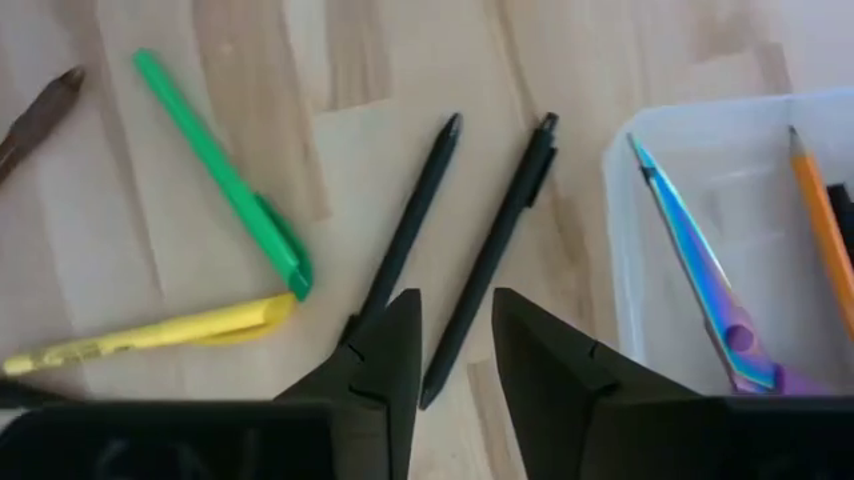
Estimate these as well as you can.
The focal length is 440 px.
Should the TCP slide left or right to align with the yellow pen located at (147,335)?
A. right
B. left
B. left
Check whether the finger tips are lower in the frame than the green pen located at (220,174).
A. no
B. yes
B. yes
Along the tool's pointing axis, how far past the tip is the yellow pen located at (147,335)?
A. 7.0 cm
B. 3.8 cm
A. 7.0 cm
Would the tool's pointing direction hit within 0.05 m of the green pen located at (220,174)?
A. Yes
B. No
B. No
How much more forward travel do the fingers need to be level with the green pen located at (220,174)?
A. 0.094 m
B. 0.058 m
A. 0.094 m
